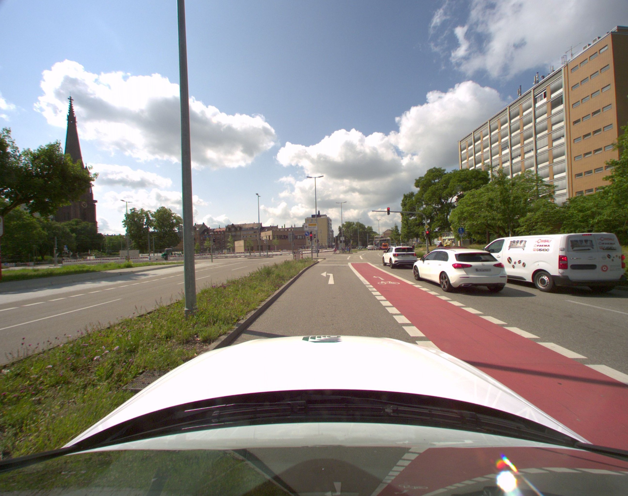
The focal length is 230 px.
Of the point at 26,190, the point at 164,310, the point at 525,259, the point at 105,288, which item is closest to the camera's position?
the point at 164,310

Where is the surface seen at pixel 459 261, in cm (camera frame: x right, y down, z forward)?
(452, 48, 755)

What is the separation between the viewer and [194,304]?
16.0 ft

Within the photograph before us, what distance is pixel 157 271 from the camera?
19121 mm

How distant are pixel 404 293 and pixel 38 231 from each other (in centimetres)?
11706

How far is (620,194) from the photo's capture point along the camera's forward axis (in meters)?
11.4

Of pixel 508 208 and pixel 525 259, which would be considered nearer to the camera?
pixel 525 259

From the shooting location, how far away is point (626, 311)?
5158 mm

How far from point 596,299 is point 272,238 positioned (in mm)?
72134

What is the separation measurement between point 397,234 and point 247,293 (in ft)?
148

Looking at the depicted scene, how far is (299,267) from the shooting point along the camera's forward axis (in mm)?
15178

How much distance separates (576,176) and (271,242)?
74.0 meters

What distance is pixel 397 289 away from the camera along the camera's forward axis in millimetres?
8495

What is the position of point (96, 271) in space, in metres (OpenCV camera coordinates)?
(-16.94, 1.87, 17.90)

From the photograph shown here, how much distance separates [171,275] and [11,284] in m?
6.95

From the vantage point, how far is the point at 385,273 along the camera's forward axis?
1360 cm

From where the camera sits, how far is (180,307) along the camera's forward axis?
4856 millimetres

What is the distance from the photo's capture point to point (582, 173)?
48055 millimetres

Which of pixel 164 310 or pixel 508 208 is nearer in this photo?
pixel 164 310

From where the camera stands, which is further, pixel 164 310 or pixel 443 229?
pixel 443 229

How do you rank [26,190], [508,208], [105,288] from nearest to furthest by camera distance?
1. [105,288]
2. [508,208]
3. [26,190]

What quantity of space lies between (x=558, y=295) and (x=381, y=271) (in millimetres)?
8342

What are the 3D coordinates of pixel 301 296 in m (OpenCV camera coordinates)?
(-0.53, 1.55, 7.48)
